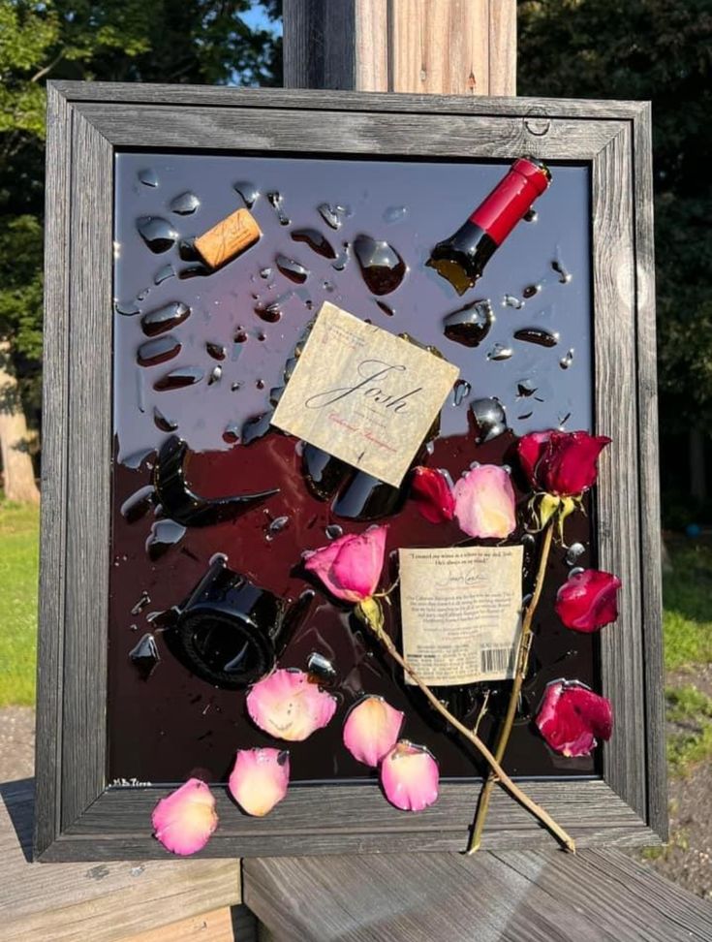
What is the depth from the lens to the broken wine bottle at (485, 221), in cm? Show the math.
Edges: (546, 167), (442, 277)
Real size across the view ≈ 13.7 cm
Size in pixels = √((546 − 442)² + (277 − 167)²) = 151 px
Focal length ≈ 830 px
Distance from the camera = focal length × real size ÷ size in pixels = 830 × 13.7 ÷ 151 = 75.3 cm
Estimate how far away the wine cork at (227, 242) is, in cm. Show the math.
Edges: (200, 258), (255, 220)
Real size across the view ≈ 6.0 cm
Size in pixels = √((255 − 200)² + (258 − 220)²) = 67 px
Distance from the camera = focal length × real size ÷ size in pixels = 830 × 6.0 ÷ 67 = 74.3 cm
